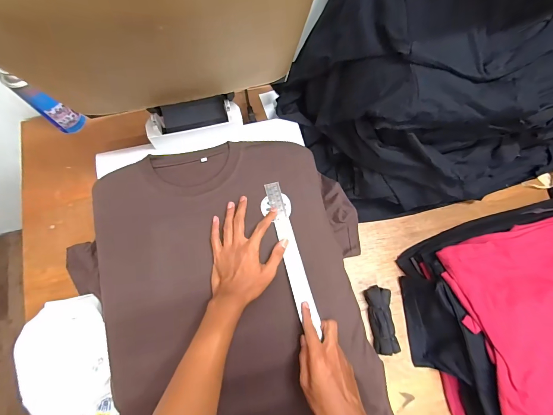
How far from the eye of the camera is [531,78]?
1.400 ft

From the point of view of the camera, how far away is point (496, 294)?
20.17 inches

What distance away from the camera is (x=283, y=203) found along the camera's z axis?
548mm

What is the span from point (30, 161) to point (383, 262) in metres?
0.811

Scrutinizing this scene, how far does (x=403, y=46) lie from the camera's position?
40.7 centimetres

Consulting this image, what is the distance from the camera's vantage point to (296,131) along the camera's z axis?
24.44 inches

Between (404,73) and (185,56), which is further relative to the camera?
(185,56)

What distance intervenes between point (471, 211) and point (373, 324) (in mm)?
355

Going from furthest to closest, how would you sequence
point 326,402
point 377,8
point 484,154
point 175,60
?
1. point 484,154
2. point 175,60
3. point 377,8
4. point 326,402

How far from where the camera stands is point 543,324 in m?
0.536

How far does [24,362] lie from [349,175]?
2.294ft

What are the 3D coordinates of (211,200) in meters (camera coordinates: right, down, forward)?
(-0.120, -0.014, 0.533)

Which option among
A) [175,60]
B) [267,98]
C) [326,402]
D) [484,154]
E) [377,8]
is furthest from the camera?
[267,98]

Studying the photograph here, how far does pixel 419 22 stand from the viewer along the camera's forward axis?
1.357 feet

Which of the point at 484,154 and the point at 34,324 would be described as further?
the point at 484,154

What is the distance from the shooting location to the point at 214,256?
19.71 inches

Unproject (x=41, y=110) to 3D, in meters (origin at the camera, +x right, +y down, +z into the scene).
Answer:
(-0.487, -0.202, 0.600)

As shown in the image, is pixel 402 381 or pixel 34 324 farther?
pixel 402 381

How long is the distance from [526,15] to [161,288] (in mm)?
710

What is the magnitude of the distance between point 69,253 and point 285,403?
50.1cm

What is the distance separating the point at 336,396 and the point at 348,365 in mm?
51

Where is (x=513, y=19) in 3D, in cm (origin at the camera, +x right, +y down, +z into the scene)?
(35.5, -28.2, 43.3)

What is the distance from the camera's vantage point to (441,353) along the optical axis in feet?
1.808
